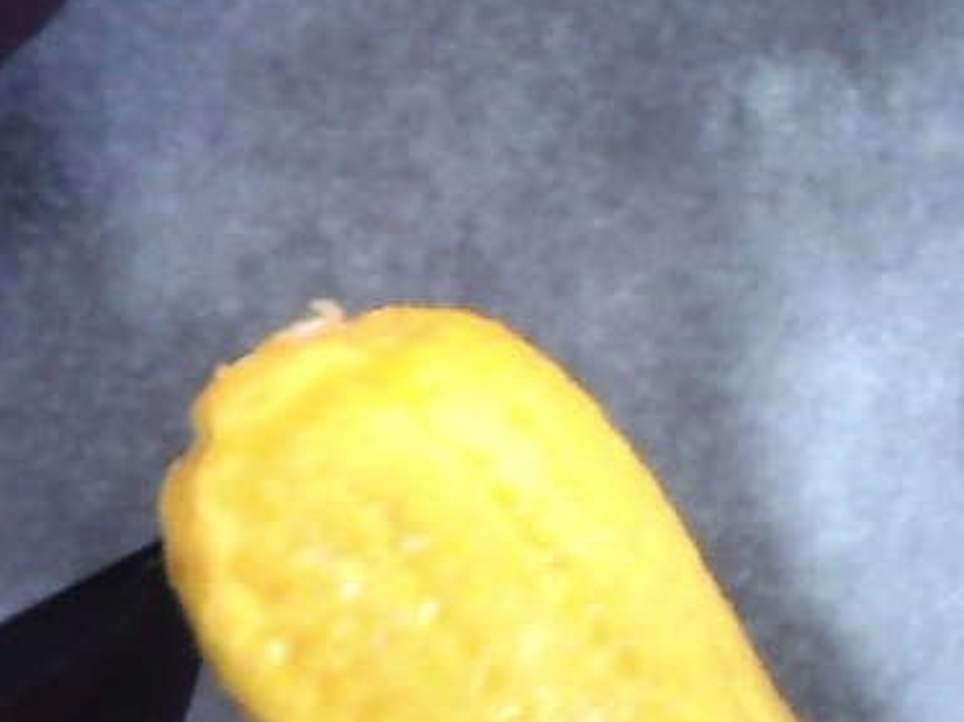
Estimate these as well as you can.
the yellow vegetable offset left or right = left: 0.8 centimetres
